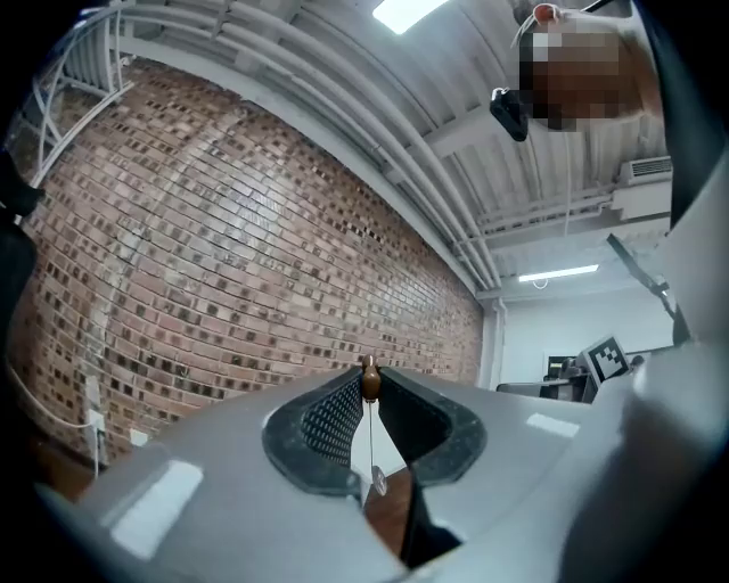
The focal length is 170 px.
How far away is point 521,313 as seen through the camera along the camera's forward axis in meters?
2.884

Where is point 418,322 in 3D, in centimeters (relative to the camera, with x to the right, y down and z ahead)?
(48.9, 32.9, 159.7)

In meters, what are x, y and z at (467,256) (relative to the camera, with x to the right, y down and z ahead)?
(1.434, -0.456, 2.252)

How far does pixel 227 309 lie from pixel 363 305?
79.8cm

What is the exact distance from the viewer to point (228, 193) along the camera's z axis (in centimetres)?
64.9

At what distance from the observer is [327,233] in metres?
1.026

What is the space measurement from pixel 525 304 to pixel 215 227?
465.4 centimetres

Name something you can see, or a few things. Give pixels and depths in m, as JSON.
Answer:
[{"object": "spoon", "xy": [369, 385], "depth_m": 0.099}]

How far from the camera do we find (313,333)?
0.907m

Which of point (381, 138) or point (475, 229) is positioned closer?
point (381, 138)

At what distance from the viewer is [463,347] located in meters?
2.424

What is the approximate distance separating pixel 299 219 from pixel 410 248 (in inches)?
42.83

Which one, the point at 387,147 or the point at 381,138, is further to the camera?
the point at 387,147

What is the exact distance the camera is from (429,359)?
170.0cm

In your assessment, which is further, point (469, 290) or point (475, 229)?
point (469, 290)

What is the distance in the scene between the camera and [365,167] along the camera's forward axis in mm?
1313

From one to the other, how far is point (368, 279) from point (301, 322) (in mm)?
557

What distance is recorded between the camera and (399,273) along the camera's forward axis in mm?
1463
